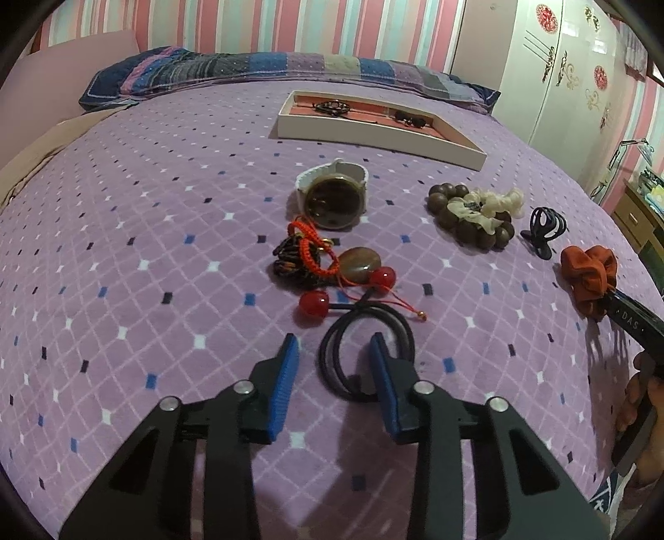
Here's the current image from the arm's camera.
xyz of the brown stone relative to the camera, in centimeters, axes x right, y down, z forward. 1.7, -0.6, 15.1
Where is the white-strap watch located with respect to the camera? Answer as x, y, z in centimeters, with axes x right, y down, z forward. 0.0, -5.2, 17.3
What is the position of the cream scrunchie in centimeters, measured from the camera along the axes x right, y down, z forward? 13.0, -5.5, 17.2
